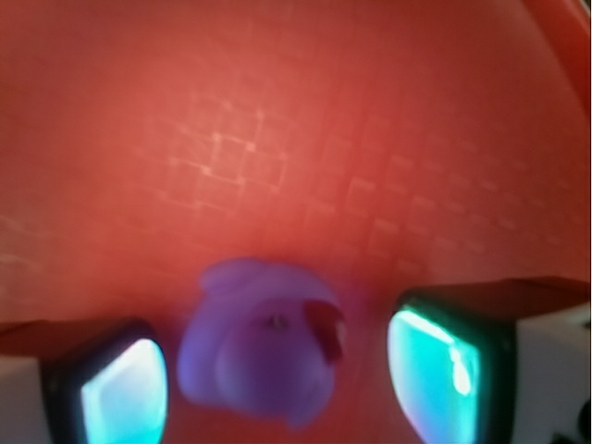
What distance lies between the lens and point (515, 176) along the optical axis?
78 mm

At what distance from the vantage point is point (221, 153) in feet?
0.243

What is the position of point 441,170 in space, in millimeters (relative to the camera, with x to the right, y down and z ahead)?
(41, -14, 77)

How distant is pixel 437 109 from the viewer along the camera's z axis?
7.7 cm

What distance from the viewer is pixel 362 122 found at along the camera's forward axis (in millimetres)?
76

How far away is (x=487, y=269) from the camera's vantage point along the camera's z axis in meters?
0.077

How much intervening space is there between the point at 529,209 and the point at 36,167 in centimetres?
12.5

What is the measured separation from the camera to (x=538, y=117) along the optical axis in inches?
3.06

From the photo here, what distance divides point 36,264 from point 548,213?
13.2 centimetres

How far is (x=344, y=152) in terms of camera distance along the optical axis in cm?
7.6

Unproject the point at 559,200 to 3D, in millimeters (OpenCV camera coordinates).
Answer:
(77, -7, 78)

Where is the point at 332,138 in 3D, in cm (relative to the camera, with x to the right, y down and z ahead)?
(1.3, -2.2, 7.6)

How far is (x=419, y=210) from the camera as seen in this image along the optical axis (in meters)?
0.077

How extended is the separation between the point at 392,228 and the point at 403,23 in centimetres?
5.4

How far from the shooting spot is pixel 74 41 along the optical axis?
0.224 ft

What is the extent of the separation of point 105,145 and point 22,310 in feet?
0.145

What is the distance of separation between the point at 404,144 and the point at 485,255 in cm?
3.6

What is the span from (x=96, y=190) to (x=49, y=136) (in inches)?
0.67
